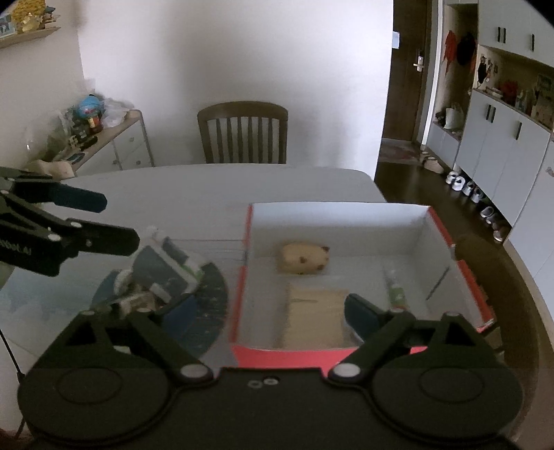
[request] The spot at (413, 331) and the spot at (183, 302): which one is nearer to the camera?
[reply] spot at (413, 331)
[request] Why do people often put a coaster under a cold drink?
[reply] A coaster keeps moisture from the drink from marking the table.
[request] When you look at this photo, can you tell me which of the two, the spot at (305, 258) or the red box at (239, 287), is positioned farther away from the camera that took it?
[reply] spot at (305, 258)
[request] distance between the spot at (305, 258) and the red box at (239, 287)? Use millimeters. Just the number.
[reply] 139
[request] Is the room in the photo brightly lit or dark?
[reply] Brightly lit
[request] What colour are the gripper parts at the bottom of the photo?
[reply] The gripper parts are black.
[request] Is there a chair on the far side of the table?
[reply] Yes, there is.
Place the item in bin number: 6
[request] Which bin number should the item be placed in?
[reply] Bin 6
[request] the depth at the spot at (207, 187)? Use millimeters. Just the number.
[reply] 594
